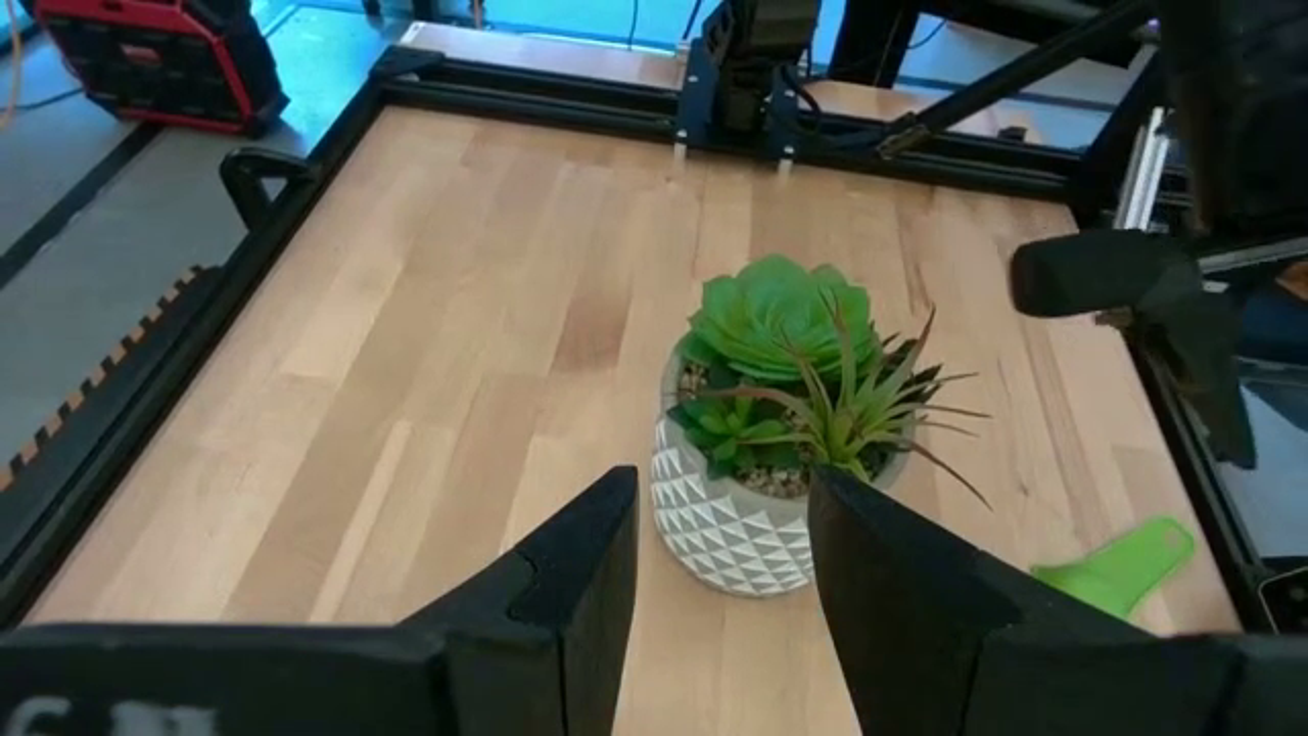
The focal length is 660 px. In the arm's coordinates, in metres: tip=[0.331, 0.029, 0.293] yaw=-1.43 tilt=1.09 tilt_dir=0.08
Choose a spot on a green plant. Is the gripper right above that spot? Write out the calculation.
Green plant: at (761, 324)
Spot straight below the gripper: below the picture
Gap right in the picture ≈ 0.052 m
Gap up in the picture ≈ 0.176 m
Picture right, in the arm's axes = (cos(yaw), sin(yaw)) = (cos(-1.43), sin(-1.43)) = (0.140, -0.990)
Picture up, in the arm's axes = (-sin(yaw), cos(yaw)) = (0.990, 0.140)
Move = gap right · picture right + gap up · picture up = 0.052 · (0.140, -0.990) + 0.176 · (0.990, 0.140) = (0.182, -0.027) m
Goal = tip + move = (0.331, 0.029) + (0.182, -0.027) = (0.513, 0.002) m
Length of the move = √(0.182² + (-0.027)²) = 0.184 m
Lined up (within 0.02 m)? 0.184 ≥ 0.02, so no
